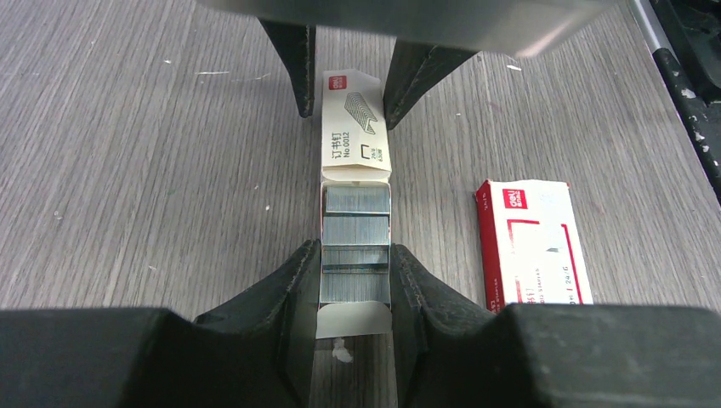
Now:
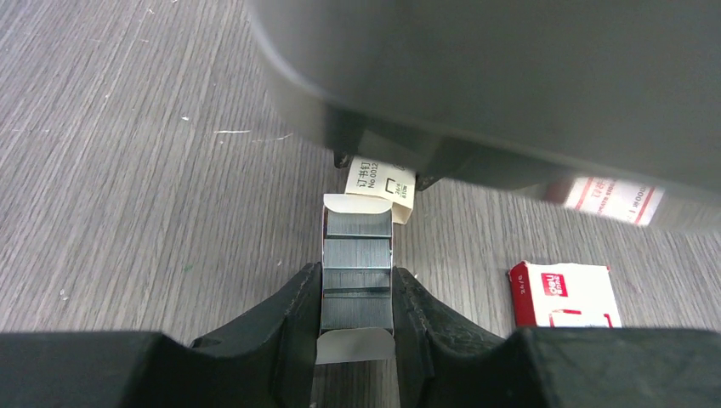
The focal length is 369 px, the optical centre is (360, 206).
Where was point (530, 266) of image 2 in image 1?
[492, 183]
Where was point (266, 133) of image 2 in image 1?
[245, 73]
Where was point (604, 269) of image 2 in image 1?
[564, 185]
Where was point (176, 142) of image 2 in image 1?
[159, 83]
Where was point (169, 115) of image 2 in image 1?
[152, 58]
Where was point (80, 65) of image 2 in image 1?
[66, 15]
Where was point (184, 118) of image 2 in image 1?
[167, 61]
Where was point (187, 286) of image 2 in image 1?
[170, 207]
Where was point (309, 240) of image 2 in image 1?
[285, 167]
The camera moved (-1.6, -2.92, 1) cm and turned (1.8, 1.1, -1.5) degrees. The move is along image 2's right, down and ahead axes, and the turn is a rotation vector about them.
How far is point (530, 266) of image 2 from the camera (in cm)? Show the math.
In image 1: (492, 183)
Lens distortion: small
With the camera's turn undone = (492, 183) rotated by (-1.8, -1.1, 1.5) degrees = (484, 198)
Disparity in y = 198 - 266 = -68 px
Pixels from centre = 198 - 206 = -8 px
Depth = (focal length * move down - pixels from centre * move ahead) / disparity = (369 * (-2.92) - (-8) * 1) / (-68) = (-1077.48 - (-8)) / (-68) = -1069.48 / (-68) = 15.7 cm
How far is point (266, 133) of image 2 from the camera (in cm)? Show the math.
In image 1: (245, 73)
Lens distortion: small
With the camera's turn undone = (245, 73) rotated by (-1.8, -1.1, 1.5) degrees = (242, 82)
Disparity in y = 82 - 133 = -51 px
Pixels from centre = 82 - 206 = -124 px
Depth = (focal length * move down - pixels from centre * move ahead) / disparity = (369 * (-2.92) - (-124) * 1) / (-51) = (-1077.48 - (-124)) / (-51) = -953.48 / (-51) = 18.7 cm
